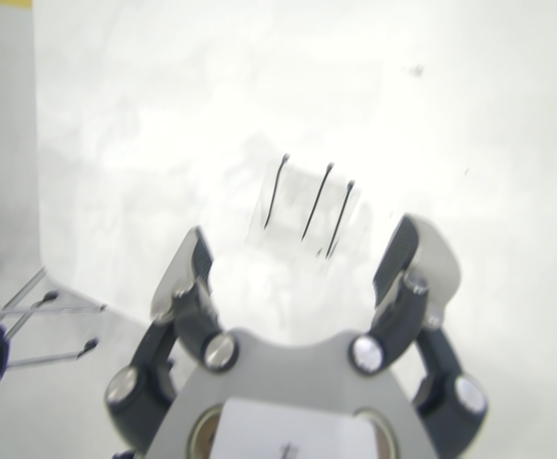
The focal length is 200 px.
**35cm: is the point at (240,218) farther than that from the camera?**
No

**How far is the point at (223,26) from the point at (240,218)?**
22.1cm

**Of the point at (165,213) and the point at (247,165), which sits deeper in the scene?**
The point at (165,213)

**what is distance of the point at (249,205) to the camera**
24.4cm

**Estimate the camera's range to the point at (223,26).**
22.1cm

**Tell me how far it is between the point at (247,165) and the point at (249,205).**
4.9cm

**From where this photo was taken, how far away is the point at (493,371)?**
20.8cm

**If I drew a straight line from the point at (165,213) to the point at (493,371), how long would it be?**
43.8cm

